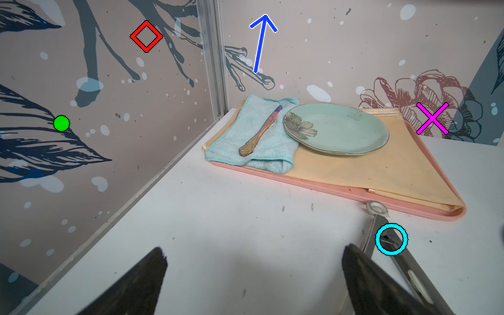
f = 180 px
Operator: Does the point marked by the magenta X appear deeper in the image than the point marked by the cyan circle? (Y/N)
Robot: Y
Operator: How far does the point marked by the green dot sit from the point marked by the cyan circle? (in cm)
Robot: 40.6
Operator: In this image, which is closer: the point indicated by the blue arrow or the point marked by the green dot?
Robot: point marked by the green dot
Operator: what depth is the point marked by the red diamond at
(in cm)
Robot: 30.0
